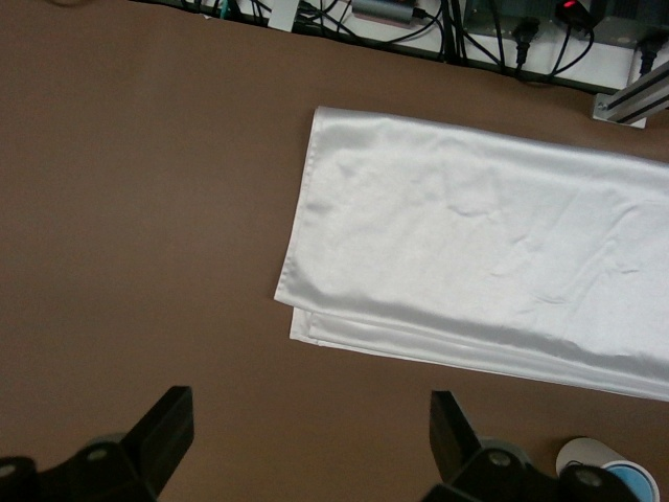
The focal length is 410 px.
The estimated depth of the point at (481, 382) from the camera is 612 mm.
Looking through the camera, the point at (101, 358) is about 624 mm away.
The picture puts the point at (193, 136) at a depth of 634 mm.
